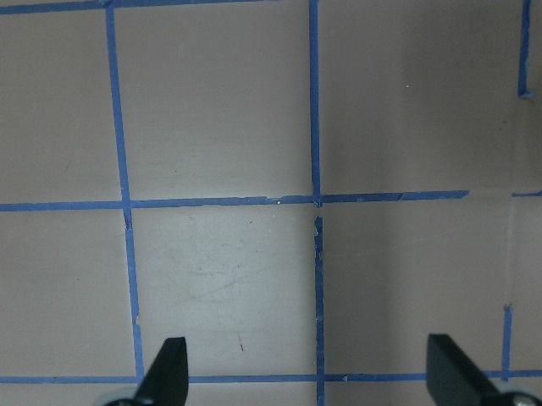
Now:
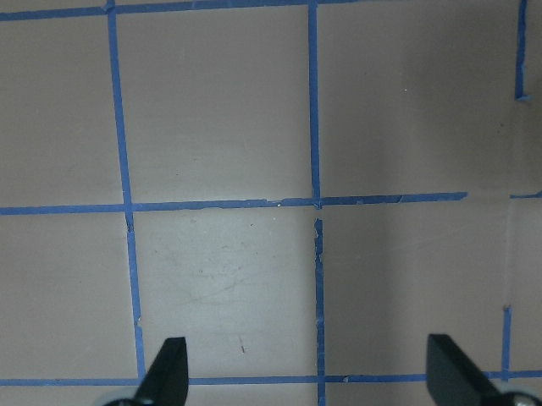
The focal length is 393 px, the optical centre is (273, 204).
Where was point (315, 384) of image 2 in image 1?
[314, 383]
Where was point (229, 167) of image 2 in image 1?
[228, 164]
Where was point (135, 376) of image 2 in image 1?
[134, 374]
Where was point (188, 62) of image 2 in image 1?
[187, 57]
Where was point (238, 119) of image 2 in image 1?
[237, 116]
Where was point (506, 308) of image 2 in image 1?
[506, 307]
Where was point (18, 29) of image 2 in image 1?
[15, 23]
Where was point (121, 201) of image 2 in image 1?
[119, 198]
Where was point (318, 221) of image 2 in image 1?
[318, 218]
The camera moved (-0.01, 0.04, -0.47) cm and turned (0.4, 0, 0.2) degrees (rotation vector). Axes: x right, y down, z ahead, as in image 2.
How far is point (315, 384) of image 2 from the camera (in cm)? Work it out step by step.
Same point in image 1: (314, 383)
Lens distortion: small
Corrected for the turn = (314, 383) rotated by (-0.4, 0, -0.2) degrees = (315, 386)
Shift in y = 386 − 384 = 2 px, too small to triangulate
Depth by eye ≈ 52.2 cm
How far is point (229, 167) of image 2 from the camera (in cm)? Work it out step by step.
Same point in image 1: (228, 164)
Lens distortion: small
Corrected for the turn = (228, 164) rotated by (-0.4, 0, -0.2) degrees = (228, 167)
Shift in x = 228 − 229 = -1 px, too small to triangulate
Depth by eye ≈ 48.5 cm
